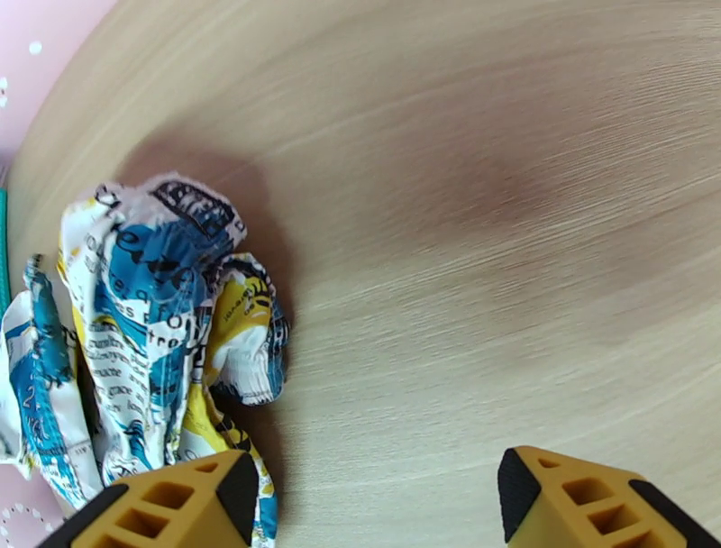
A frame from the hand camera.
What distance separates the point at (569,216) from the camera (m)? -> Roughly 0.139 m from the viewpoint.
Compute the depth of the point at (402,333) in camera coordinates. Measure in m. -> 0.168 m from the camera.
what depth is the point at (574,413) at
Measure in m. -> Approximately 0.143 m.
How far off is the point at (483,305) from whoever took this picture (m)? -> Roughly 0.155 m from the viewpoint.
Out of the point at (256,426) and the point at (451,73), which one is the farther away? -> The point at (256,426) is deeper.
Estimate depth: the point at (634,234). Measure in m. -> Roughly 0.129 m.
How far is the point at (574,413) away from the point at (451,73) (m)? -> About 0.162 m, straight-line.
